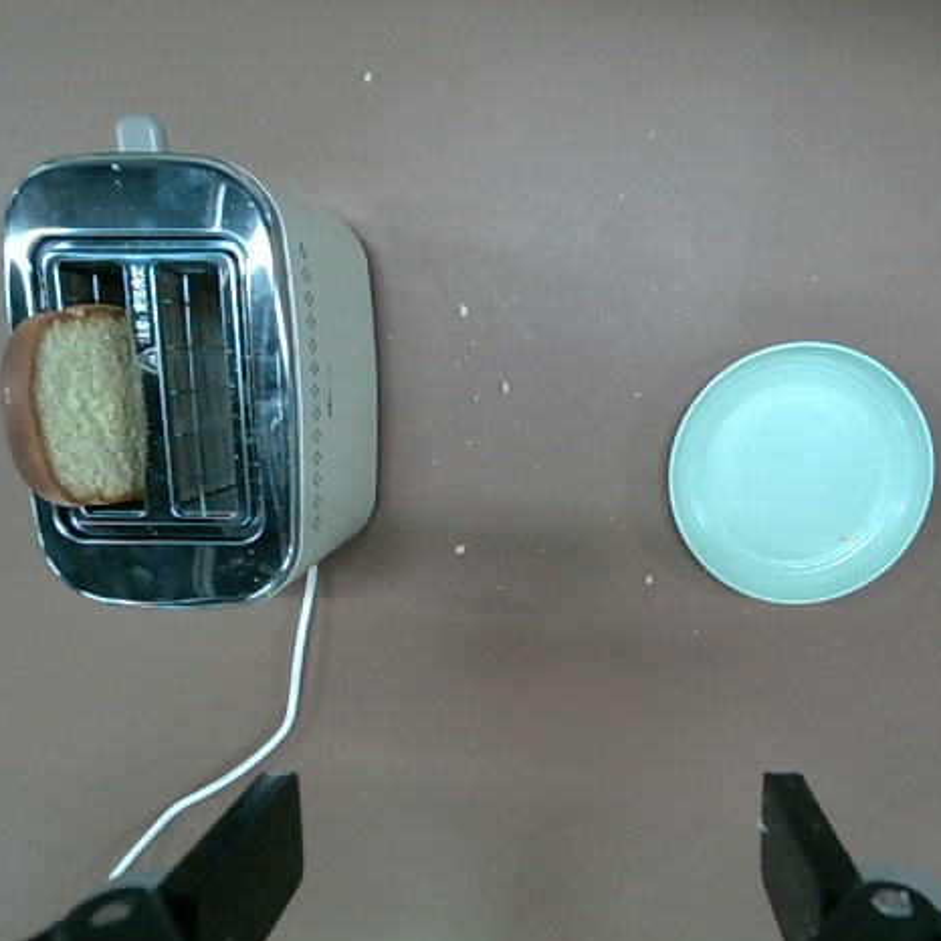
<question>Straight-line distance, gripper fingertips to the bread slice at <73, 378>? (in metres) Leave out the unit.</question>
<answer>0.362</answer>
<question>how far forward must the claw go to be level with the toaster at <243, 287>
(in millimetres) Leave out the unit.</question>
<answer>260</answer>
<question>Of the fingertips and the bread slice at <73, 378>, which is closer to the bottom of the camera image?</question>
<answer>the fingertips</answer>
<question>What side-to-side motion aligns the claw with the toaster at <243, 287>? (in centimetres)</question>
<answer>17.0 left</answer>
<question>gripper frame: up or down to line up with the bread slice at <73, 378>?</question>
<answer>up</answer>
